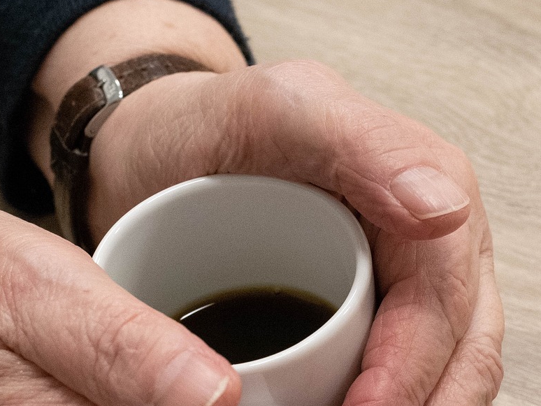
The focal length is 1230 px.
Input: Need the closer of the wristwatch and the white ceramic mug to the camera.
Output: The white ceramic mug
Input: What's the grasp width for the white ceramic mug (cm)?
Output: 7.1 centimeters
